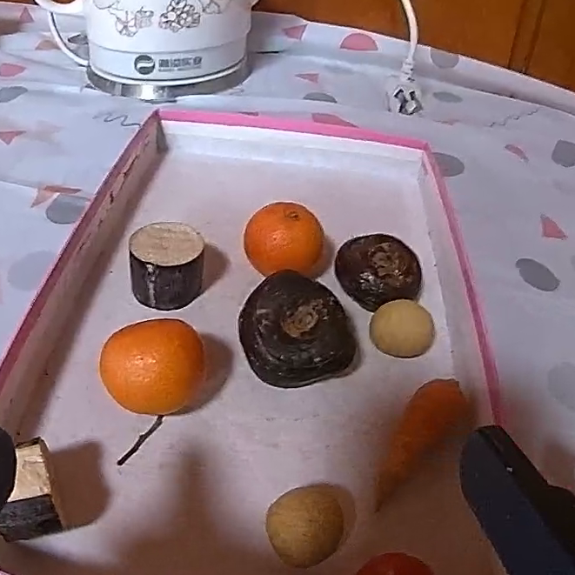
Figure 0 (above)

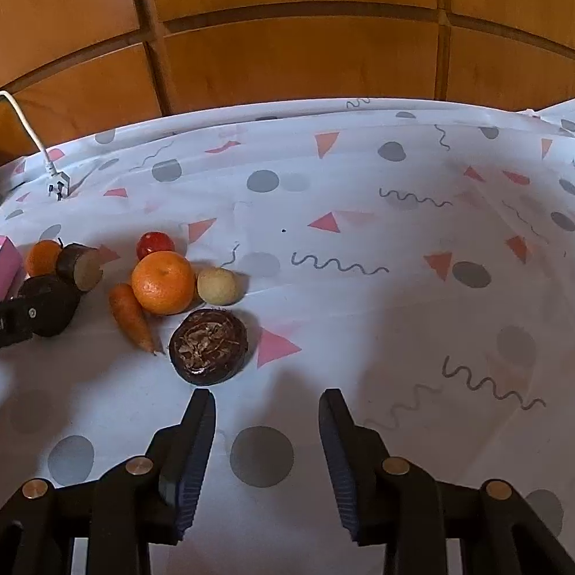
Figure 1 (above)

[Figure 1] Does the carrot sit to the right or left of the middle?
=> left
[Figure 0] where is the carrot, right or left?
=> right
